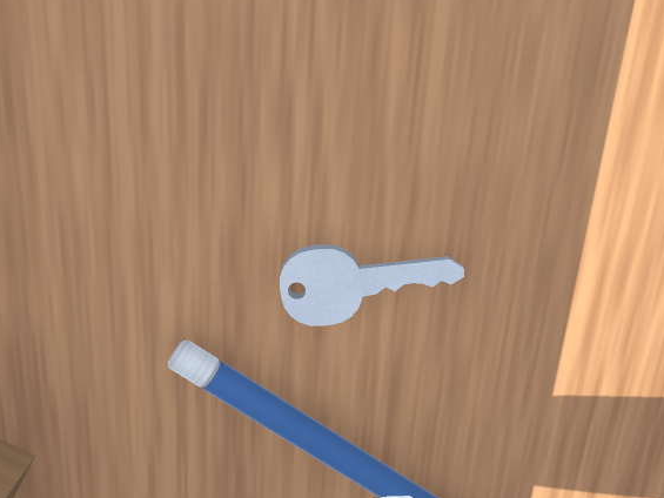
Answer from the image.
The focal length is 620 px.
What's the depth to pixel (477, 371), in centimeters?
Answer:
Roughly 14.8 cm from the viewpoint.
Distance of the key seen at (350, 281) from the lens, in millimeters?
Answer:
The camera is 137 mm from the key seen at (350, 281).
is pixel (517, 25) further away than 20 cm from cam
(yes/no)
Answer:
No
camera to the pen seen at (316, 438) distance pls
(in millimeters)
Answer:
Depth: 145 mm.
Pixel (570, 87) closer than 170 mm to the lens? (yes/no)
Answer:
Yes
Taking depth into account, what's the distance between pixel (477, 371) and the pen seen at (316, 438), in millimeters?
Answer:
42 mm or so.
